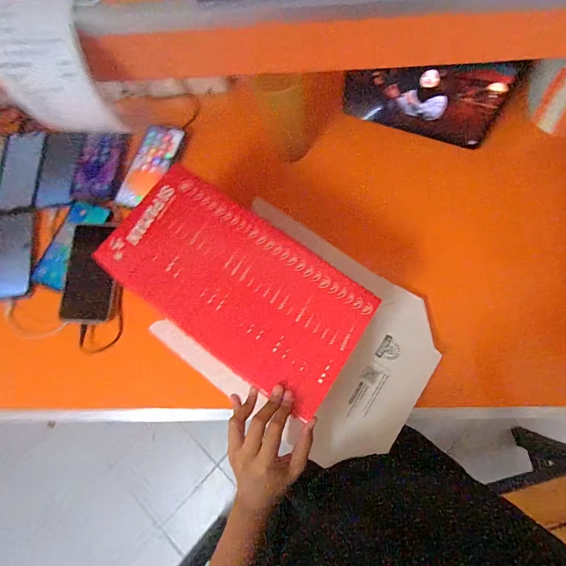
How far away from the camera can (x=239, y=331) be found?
1.411 ft

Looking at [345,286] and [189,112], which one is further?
[189,112]

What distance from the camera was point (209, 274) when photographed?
456 millimetres

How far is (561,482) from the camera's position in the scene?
0.832m

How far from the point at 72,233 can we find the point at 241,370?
1.352ft

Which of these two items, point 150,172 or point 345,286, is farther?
point 150,172

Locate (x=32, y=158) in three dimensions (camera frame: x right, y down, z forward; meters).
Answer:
(-0.462, -0.232, 0.679)

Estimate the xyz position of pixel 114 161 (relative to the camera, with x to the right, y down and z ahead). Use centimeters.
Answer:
(-30.5, -22.2, 65.0)

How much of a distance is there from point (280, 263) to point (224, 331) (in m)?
0.112

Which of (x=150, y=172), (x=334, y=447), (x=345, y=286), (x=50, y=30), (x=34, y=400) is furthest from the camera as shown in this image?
(x=150, y=172)

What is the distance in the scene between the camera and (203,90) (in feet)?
2.173

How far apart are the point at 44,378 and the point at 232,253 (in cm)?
37.0

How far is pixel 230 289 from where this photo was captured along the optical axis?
1.475 ft

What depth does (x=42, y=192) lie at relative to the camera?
65.9 centimetres

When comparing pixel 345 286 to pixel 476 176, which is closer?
pixel 345 286

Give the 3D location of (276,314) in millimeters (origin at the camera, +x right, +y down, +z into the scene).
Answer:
(-6, 41, 430)

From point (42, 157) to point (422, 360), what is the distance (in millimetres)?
768

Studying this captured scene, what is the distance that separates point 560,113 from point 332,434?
0.647 meters

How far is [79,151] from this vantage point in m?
0.662

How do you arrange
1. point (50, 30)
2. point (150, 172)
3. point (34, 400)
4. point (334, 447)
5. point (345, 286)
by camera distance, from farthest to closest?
point (150, 172)
point (34, 400)
point (334, 447)
point (345, 286)
point (50, 30)

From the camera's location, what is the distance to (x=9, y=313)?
0.631 m

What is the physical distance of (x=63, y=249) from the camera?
606mm

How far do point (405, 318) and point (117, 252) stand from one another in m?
0.423
